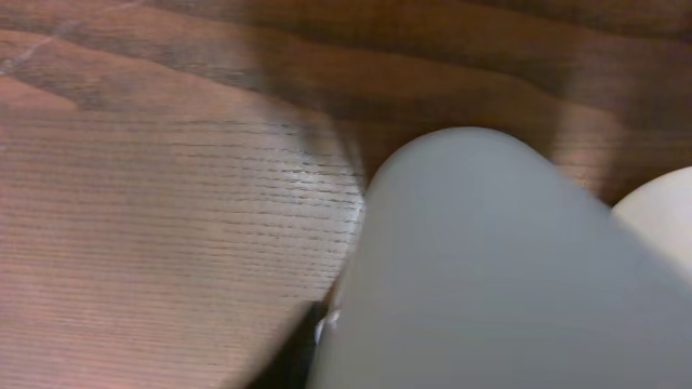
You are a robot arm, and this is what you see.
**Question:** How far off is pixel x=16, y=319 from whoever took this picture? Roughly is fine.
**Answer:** 16 centimetres

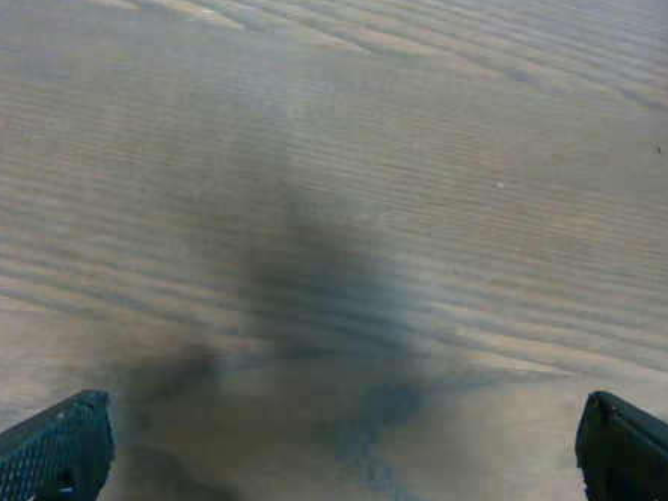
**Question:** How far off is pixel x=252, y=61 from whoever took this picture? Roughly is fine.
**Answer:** 27 centimetres

